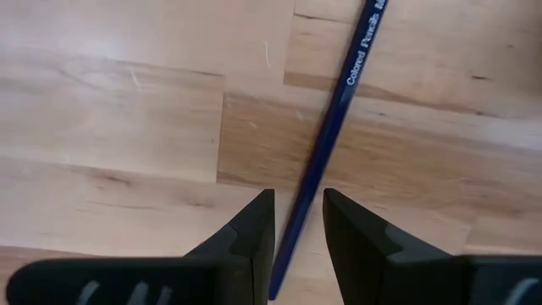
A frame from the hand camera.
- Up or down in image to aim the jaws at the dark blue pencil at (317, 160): up
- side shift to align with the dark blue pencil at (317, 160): right by 6 millimeters
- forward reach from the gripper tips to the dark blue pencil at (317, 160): 9 millimeters
